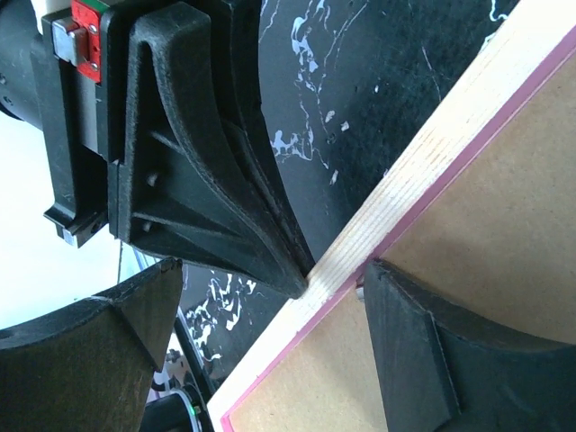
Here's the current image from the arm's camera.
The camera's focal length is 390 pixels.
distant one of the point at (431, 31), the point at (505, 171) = point at (431, 31)
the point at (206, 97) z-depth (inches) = 5
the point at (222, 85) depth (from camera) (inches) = 5
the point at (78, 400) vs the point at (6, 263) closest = point at (78, 400)
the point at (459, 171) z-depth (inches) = 5
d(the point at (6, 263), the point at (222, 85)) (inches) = 20
